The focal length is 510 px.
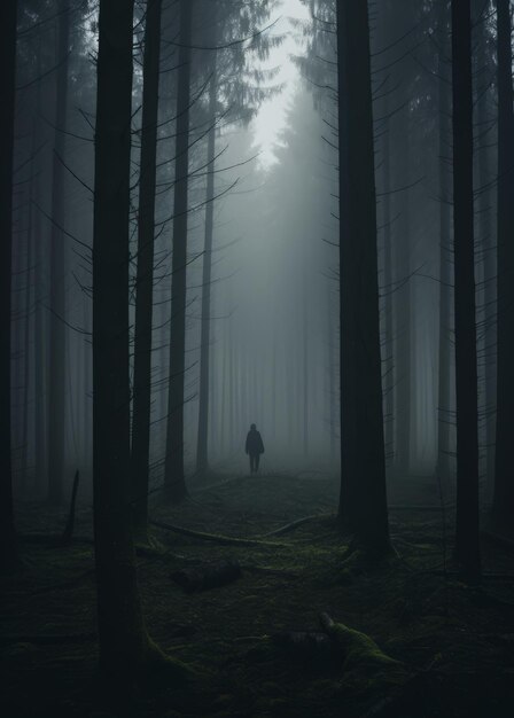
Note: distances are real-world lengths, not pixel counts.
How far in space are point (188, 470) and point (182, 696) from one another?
1538cm

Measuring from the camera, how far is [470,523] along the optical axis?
18.3 feet

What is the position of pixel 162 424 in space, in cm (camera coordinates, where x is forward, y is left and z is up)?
(2878, 531, -370)

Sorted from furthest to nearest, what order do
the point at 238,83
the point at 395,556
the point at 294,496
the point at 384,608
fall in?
the point at 238,83 > the point at 294,496 > the point at 395,556 > the point at 384,608

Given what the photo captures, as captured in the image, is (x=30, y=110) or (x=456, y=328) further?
(x=30, y=110)

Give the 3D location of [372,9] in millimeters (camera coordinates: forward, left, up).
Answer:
(14844, -3335, 10103)

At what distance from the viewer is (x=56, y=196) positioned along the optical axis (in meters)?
12.8

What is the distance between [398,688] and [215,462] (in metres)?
21.8

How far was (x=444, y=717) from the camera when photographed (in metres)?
3.13

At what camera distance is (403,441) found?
1731 centimetres

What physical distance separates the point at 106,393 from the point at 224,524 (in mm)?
6624

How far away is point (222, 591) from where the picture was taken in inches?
231

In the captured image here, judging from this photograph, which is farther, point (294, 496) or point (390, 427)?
point (390, 427)

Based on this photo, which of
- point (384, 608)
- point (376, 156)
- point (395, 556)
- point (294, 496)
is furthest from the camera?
point (376, 156)

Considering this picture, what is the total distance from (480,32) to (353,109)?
357 inches

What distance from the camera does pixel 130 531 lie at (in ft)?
12.0

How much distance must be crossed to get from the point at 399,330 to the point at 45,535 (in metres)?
13.3

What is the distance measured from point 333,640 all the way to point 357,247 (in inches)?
178

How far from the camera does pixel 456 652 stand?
4000mm

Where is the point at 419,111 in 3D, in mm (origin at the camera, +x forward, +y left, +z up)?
(16719, -5288, 8054)

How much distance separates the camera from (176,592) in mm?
5781

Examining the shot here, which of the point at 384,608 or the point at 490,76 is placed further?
the point at 490,76

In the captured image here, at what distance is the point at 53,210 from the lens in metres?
12.7
